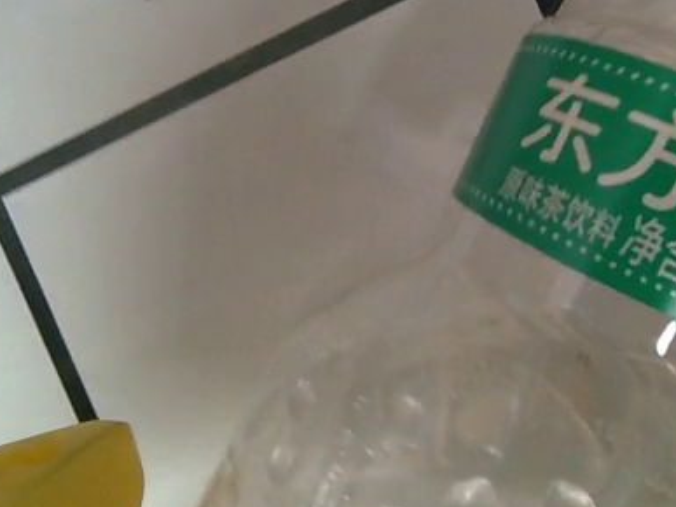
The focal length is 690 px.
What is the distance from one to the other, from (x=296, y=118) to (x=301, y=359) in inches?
1.53

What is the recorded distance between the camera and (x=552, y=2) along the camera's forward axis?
9.8 centimetres

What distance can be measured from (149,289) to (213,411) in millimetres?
23

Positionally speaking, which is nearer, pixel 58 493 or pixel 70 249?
pixel 58 493

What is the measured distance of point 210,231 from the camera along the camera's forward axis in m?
0.12

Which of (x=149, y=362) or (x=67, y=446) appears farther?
(x=149, y=362)

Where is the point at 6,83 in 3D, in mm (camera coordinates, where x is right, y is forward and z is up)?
(-57, 123, 29)

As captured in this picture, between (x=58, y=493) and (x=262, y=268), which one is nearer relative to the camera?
(x=58, y=493)

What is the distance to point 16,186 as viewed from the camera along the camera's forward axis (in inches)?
4.94

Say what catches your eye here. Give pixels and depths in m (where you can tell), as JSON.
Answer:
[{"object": "green label", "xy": [675, 201], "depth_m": 0.076}, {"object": "clear plastic bottle", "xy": [561, 455]}]

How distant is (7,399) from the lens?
0.13 m

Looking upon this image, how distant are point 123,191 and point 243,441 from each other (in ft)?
0.15

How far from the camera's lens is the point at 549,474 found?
0.243ft

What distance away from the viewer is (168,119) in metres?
0.12

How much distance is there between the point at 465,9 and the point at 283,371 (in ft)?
0.21

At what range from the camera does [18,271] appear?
0.419ft

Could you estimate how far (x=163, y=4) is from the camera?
114 millimetres

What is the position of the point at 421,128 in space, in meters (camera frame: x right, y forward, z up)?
(0.013, 0.106, 0.019)
